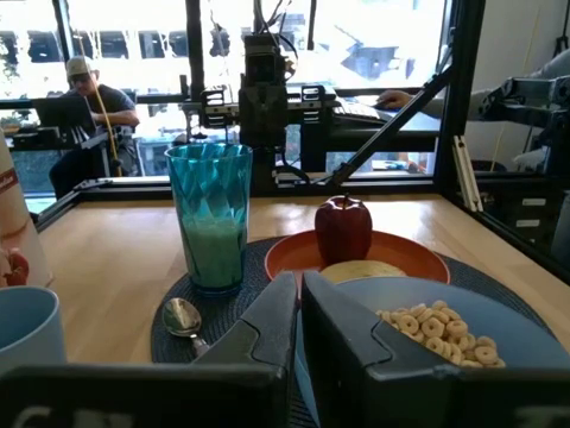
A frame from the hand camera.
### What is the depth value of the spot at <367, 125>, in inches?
Close to 45.2 in.

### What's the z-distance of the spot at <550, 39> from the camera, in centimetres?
Somewhere near 318.8 cm.

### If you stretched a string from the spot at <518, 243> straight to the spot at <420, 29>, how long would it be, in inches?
132.9 in or so.

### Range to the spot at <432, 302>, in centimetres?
I'd estimate 32.3 cm.

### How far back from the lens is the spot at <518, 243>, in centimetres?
The spot at <518, 243> sits about 55.8 cm away.

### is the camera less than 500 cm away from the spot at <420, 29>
Yep

